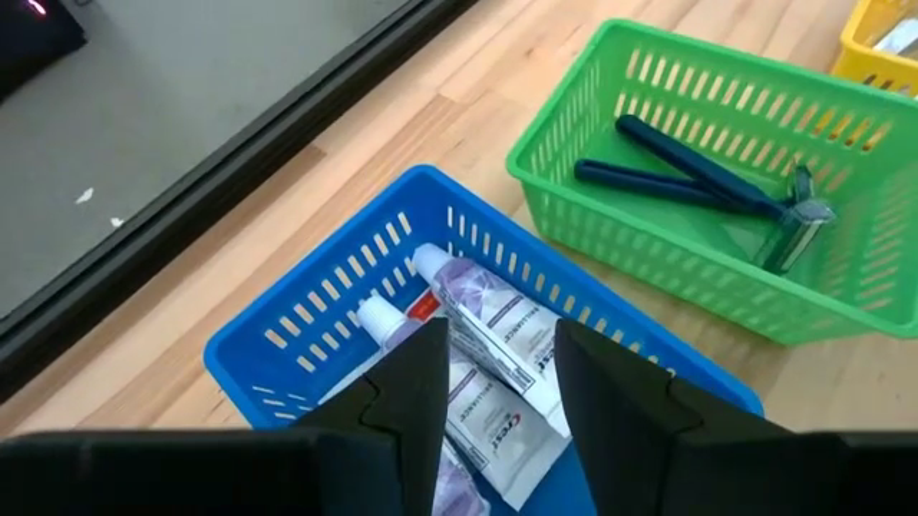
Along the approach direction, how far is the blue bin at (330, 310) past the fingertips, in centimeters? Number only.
7.7
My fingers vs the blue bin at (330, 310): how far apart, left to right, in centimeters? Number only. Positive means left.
6.5
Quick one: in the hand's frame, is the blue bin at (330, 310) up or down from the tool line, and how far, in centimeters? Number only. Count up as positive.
-2.9
